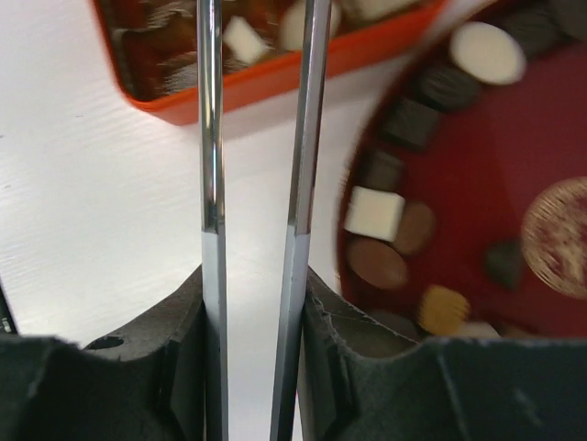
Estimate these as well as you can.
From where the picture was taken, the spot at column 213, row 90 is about 9.0 cm away.
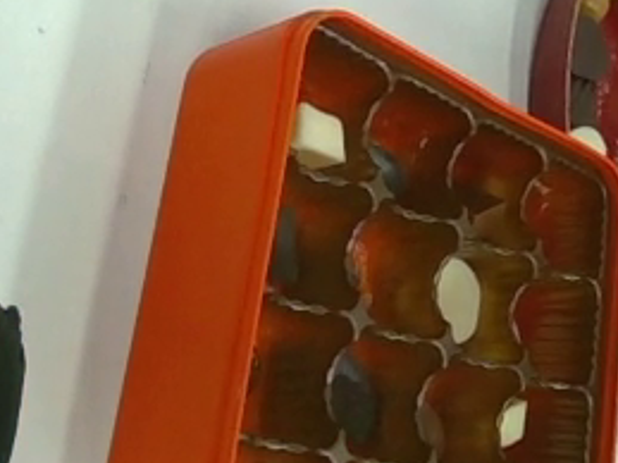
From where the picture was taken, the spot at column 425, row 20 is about 43.5 cm away.
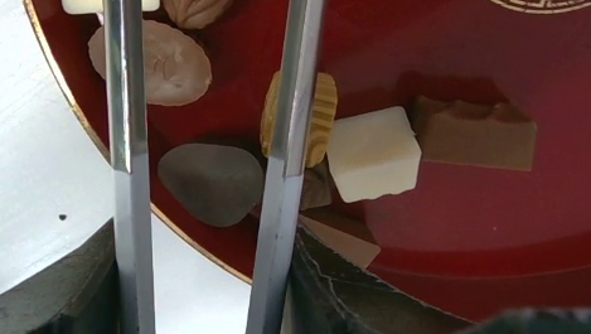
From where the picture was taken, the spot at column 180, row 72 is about 15.6 cm away.
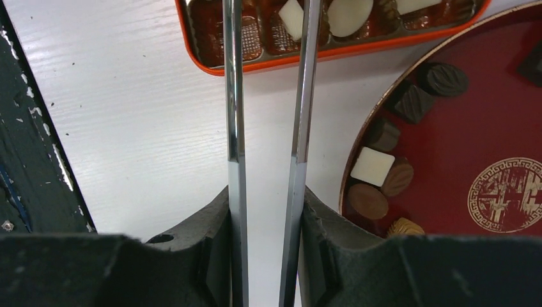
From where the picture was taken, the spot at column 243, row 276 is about 11.2 cm away.
